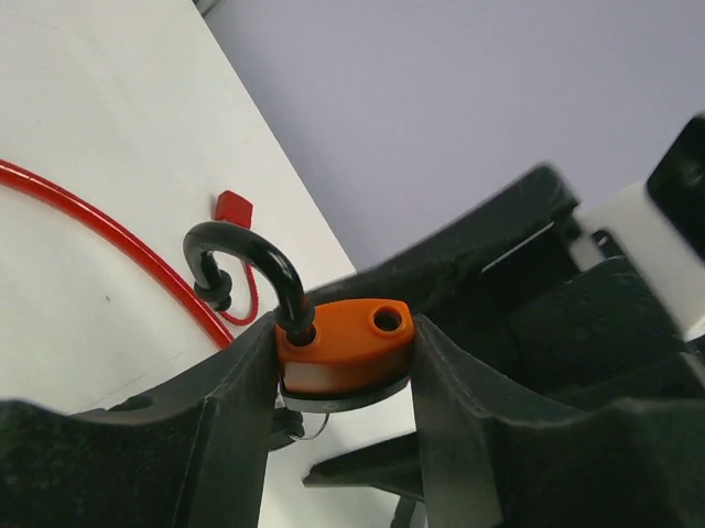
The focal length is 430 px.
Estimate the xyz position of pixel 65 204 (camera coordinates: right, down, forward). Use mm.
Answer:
(-190, -43, 278)

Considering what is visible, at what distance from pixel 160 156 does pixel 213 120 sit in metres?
0.13

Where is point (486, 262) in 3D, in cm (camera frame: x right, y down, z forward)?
(5.4, -0.3, 17.8)

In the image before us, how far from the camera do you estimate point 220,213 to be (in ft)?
1.30

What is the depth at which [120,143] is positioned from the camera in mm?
355

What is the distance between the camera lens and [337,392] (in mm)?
130

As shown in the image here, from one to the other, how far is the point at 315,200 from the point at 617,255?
1.750ft

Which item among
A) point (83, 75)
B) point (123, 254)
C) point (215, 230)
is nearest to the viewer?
point (215, 230)

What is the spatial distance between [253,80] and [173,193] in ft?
1.16

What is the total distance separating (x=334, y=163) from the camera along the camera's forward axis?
0.64 m

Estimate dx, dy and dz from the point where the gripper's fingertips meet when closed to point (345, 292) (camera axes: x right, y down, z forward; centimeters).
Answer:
(0.0, -1.1, 0.8)

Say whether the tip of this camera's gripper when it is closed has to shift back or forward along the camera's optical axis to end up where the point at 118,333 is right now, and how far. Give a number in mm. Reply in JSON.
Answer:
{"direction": "forward", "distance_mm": 123}

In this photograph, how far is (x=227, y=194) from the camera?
40.6 centimetres

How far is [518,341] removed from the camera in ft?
0.55

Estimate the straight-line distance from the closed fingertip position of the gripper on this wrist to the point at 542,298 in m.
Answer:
0.08

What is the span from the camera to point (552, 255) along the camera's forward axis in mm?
172

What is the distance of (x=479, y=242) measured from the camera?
16.1 centimetres

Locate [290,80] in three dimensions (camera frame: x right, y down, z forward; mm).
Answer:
(-97, -282, 636)

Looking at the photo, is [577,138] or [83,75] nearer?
[83,75]

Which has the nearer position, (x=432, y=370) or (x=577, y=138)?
(x=432, y=370)

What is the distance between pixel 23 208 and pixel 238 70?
0.48m

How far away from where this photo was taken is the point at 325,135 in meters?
0.64

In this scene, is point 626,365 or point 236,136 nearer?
point 626,365

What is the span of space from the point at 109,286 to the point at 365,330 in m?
0.23

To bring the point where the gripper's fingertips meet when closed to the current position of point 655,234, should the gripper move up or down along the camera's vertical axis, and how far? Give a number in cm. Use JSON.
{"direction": "up", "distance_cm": 3.2}

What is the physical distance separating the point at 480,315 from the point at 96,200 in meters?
0.28

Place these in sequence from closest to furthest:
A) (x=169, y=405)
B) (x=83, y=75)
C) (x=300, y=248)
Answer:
(x=169, y=405)
(x=83, y=75)
(x=300, y=248)
